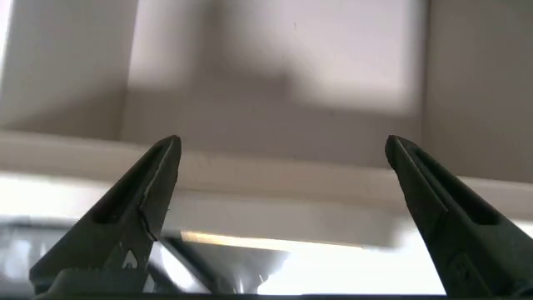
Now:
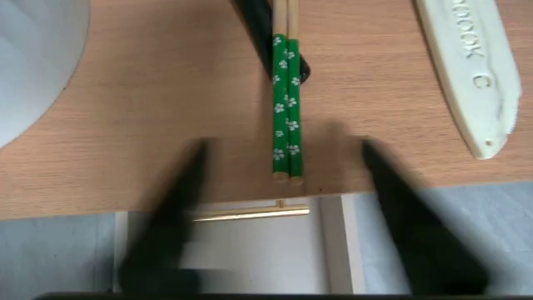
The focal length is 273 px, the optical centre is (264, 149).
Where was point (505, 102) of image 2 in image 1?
out of view
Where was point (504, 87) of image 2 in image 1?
out of view
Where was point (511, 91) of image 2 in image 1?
out of view
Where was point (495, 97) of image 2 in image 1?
out of view
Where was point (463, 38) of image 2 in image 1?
out of view
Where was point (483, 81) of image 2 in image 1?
out of view
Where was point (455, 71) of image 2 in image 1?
out of view
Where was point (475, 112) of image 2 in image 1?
out of view
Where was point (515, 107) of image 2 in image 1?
out of view
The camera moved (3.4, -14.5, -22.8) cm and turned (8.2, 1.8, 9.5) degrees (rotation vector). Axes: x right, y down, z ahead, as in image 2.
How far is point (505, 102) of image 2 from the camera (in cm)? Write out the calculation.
In image 1: out of view, so can't triangulate
Depth by eye ≈ 14.7 cm
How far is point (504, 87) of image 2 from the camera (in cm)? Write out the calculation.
In image 1: out of view, so can't triangulate
Depth by eye ≈ 14.9 cm
